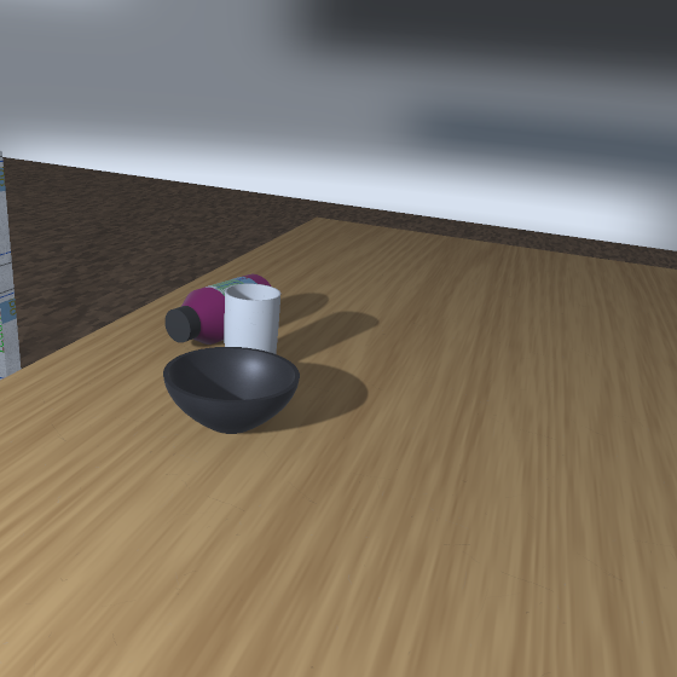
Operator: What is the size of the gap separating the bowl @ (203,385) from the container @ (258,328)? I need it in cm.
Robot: 3.1
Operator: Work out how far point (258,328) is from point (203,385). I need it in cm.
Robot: 7.0
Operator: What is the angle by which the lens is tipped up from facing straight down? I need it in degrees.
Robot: 69
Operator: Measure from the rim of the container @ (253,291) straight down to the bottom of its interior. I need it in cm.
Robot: 6.5
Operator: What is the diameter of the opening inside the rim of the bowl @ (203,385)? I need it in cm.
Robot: 8.7
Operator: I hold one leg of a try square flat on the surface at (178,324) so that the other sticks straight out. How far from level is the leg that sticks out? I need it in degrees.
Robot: 0
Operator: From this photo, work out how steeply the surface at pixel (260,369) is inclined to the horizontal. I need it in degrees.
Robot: 63
